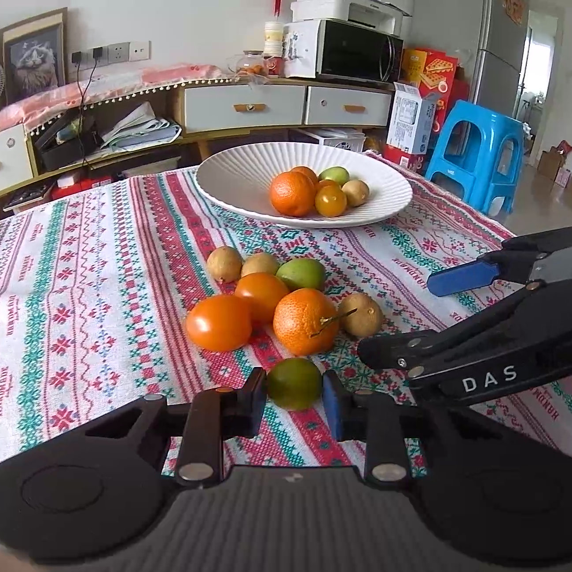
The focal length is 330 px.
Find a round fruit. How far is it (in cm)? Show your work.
Location: (218, 324)
Edges: (182, 323), (251, 323)
Span in pixels = 251 - 182 = 69 px
Real span ≈ 3.9 cm
Distance from the camera = focal length * real span / span in pixels = 330 * 3.9 / 69 = 18.7 cm
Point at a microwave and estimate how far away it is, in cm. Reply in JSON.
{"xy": [319, 48], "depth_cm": 97.1}
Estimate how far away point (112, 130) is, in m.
0.870
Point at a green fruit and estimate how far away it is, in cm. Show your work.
Location: (294, 382)
Edges: (294, 358), (294, 410)
Span in pixels = 410 - 358 = 52 px
Real span ≈ 2.5 cm
Distance from the camera = focal length * real span / span in pixels = 330 * 2.5 / 52 = 15.9 cm
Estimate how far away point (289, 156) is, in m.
0.371
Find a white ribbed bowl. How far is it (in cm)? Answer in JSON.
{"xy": [236, 177], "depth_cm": 32.6}
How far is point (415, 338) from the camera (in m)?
0.146
